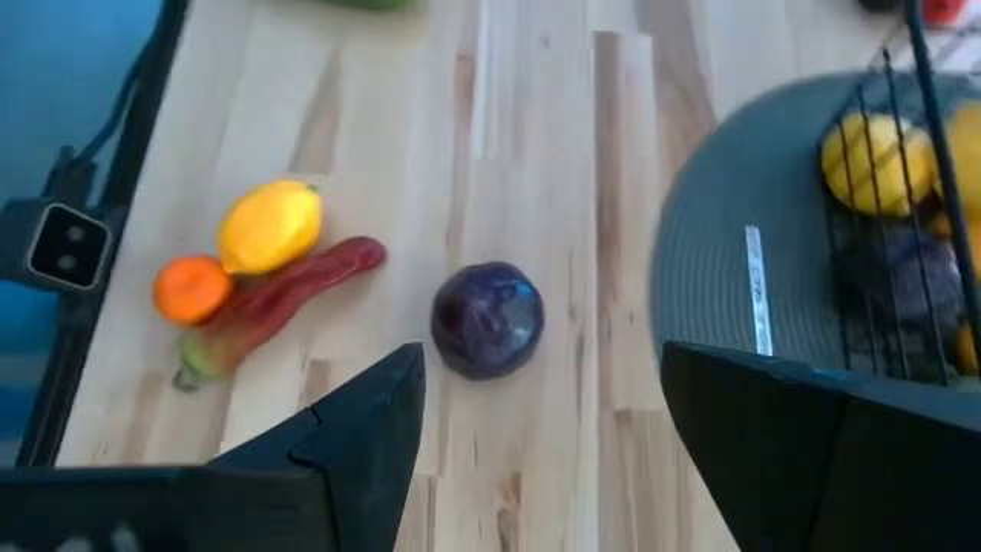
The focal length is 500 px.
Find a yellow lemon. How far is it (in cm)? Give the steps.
Pixel: (273, 220)
Opposite edges: (219, 252), (320, 201)
Apparent size = √((320 − 219)² + (252 − 201)²) = 113 px
Physical size ≈ 6.4 cm
Depth = focal length × physical size / apparent size = 500 × 6.4 / 113 = 28.3 cm
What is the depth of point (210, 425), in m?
0.290
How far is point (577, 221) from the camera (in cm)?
33.3
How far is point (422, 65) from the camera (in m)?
0.369
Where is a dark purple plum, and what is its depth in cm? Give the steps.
Pixel: (488, 307)
Opposite edges: (487, 262), (487, 377)
Apparent size = 377 − 262 = 115 px
Physical size ≈ 6.2 cm
Depth = focal length × physical size / apparent size = 500 × 6.2 / 115 = 27.0 cm
